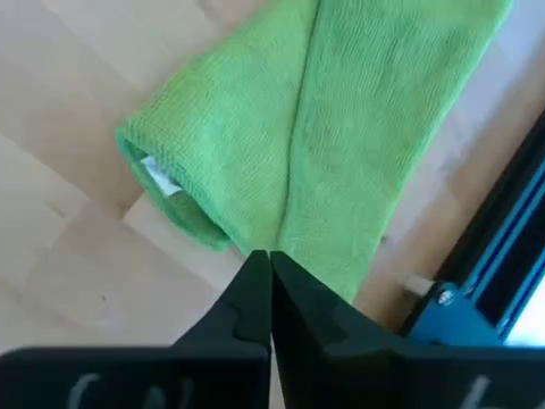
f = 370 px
If I'm looking through this camera, how far away is the surface at (131, 325)? Round it. Tell me briefly.

Depth: 17cm.

If I'm looking through this camera, how far away is the surface at (42, 31)? Round it. Tell me briefly.

Depth: 13cm.

If I'm looking through this camera, how far away is the surface at (15, 134)? Round it. Tell me briefly.

Depth: 13cm.

If I'm looking through this camera, how far away is the surface at (302, 250)? Round it. Tell me briefly.

Depth: 20cm.

If I'm looking through this camera, how far away is the surface at (292, 52)? Round it. Tell me briefly.

Depth: 18cm.

If I'm looking through this camera, how far away is the surface at (38, 253)? Round it. Tell me briefly.

Depth: 14cm.

